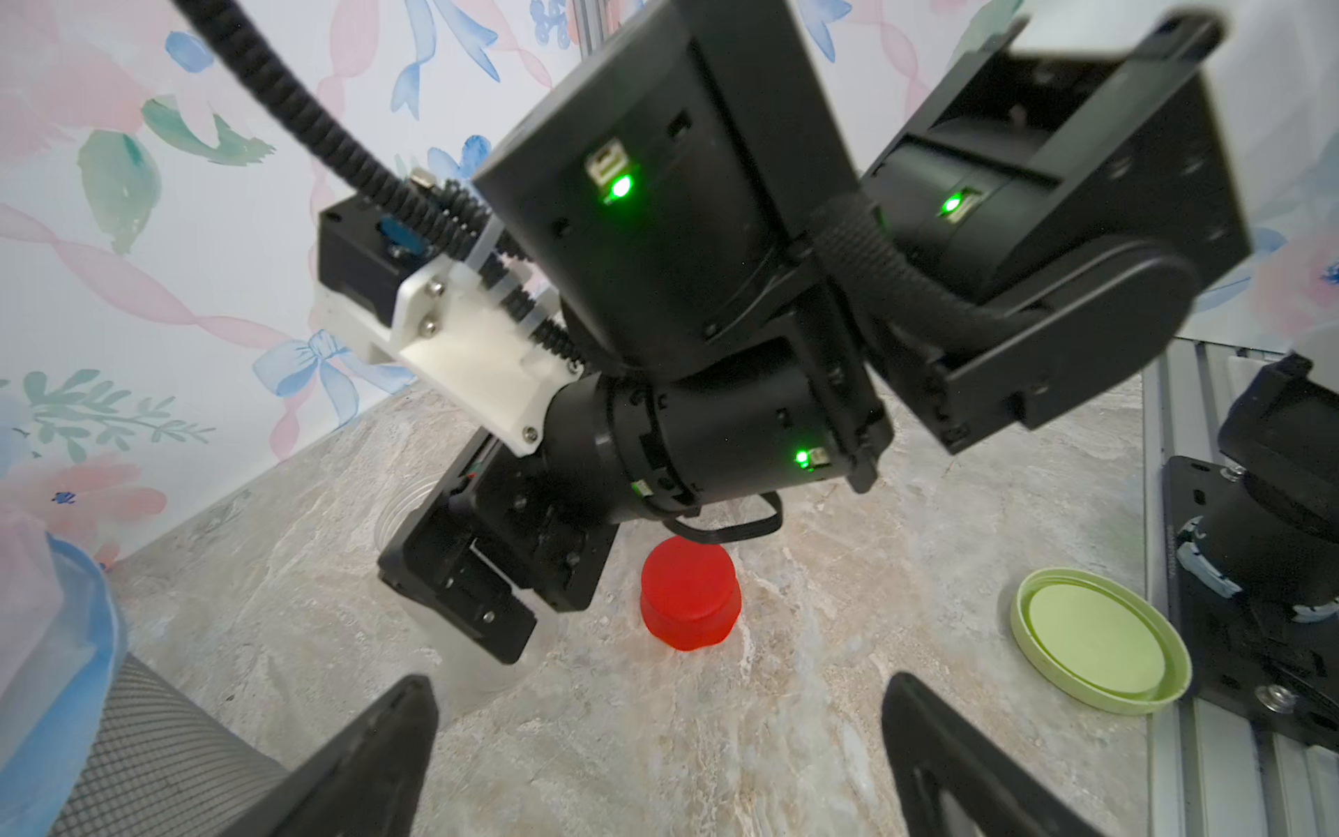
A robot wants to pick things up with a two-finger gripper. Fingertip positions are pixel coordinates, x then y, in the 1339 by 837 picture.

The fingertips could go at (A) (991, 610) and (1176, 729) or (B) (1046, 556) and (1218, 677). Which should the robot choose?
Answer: A

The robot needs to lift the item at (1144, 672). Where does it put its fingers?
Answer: [[1009, 583], [1180, 712]]

